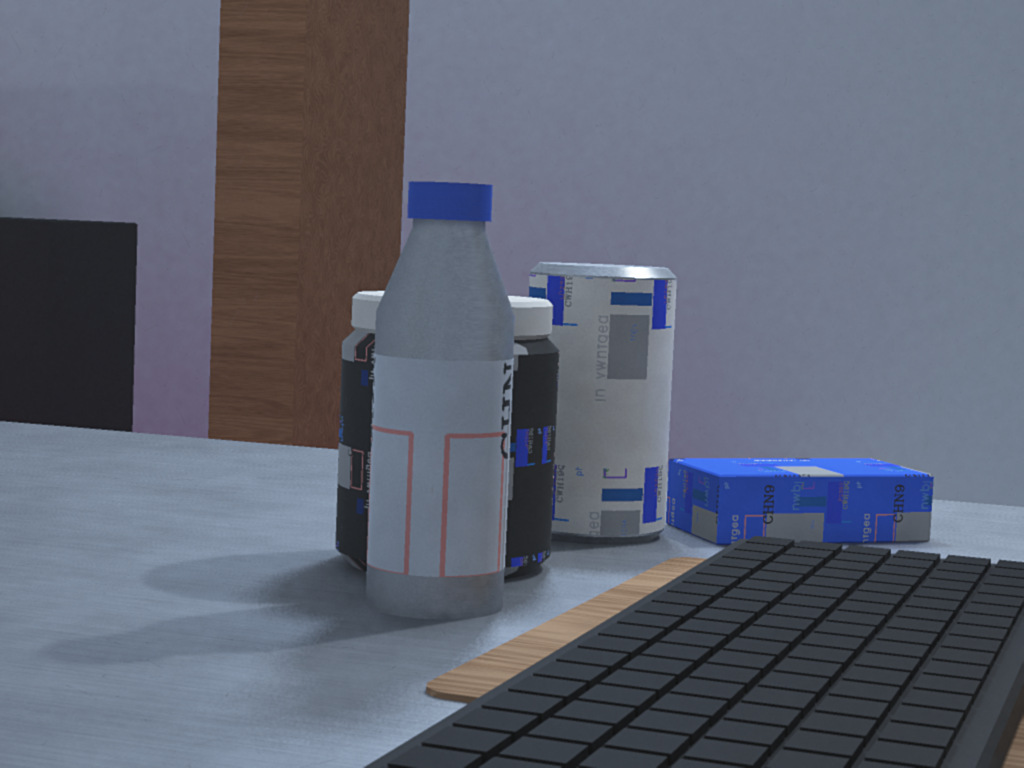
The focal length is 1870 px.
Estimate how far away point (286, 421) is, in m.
2.42
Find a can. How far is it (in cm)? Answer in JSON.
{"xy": [610, 398], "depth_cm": 81.3}
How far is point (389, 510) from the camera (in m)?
0.66
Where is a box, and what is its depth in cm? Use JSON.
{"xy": [799, 500], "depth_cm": 84.4}
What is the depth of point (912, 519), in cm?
86.3
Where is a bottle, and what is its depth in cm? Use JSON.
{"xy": [441, 415], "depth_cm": 64.6}
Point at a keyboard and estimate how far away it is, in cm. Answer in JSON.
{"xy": [768, 671], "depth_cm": 52.4}
